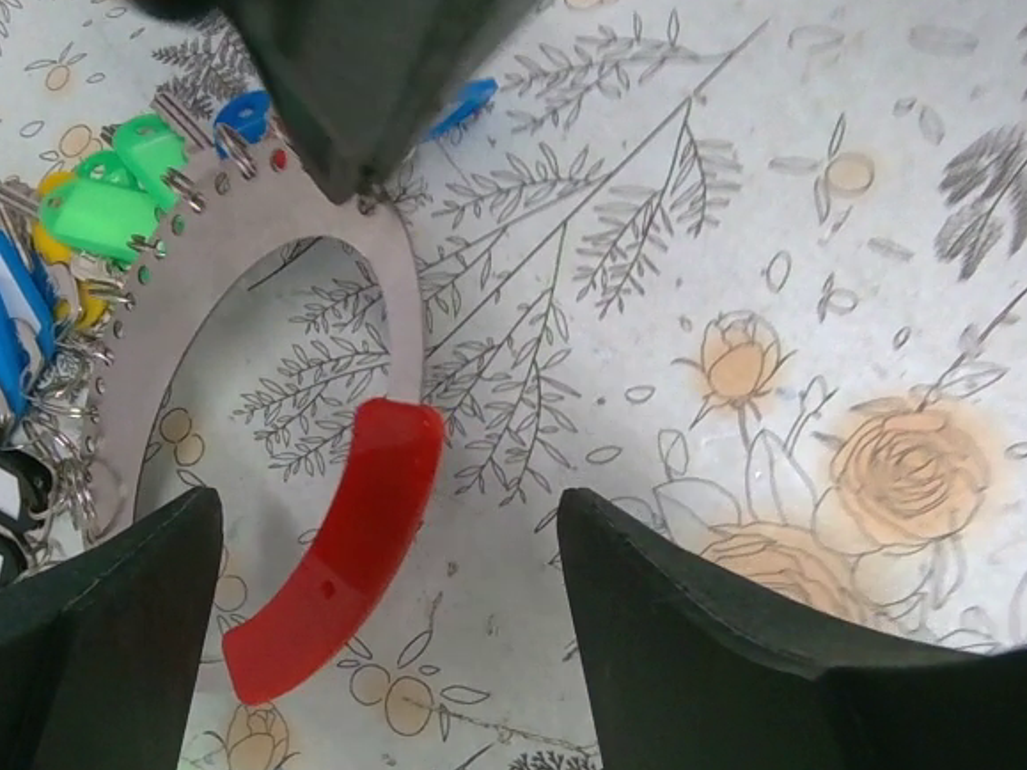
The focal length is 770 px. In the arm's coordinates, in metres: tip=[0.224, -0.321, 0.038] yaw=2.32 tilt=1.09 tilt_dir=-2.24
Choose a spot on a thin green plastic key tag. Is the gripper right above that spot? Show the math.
Thin green plastic key tag: pixel (148, 144)
Going straight down, the gripper lands at: (393, 496)
Offset right in the image ≈ -0.076 m
Offset up in the image ≈ 0.097 m
Image right, in the arm's axes = (cos(yaw), sin(yaw)) = (cos(2.32), sin(2.32)) = (-0.681, 0.732)
Image up, in the arm's axes = (-sin(yaw), cos(yaw)) = (-0.732, -0.681)
Move = offset right × image right + offset up × image up = -0.076 × (-0.681, 0.732) + 0.097 × (-0.732, -0.681) = (-0.019, -0.122) m
Target = tip + move = (0.224, -0.321) + (-0.019, -0.122) = (0.205, -0.443) m
Length of the move = √((-0.019)² + (-0.122)²) = 0.123 m
Lined up (within 0.02 m)? 0.123 ≥ 0.02, so no
